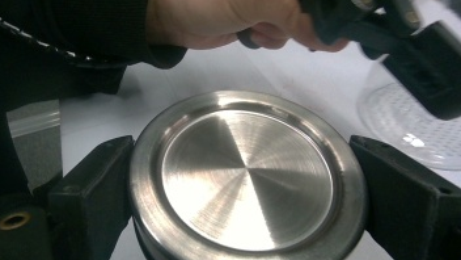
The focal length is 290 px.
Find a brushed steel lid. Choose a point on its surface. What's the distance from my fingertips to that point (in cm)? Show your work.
Where the fingertips would meet: pixel (236, 152), depth ≈ 11.2 cm
Brushed steel lid: pixel (248, 187), depth ≈ 7.8 cm
Ahead = object depth − fingertip depth = 7.8 − 11.2 = -3.4 cm
Right of the fingertips ≈ 0.0 cm
Down from the fingertips ≈ 0.7 cm
Distance = √(ahead² + right² + down²) = √((-3.4)² + 0.0² + 0.7²) = 3.5 cm
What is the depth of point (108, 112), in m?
0.263
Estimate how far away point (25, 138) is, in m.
1.171
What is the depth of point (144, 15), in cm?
18.3
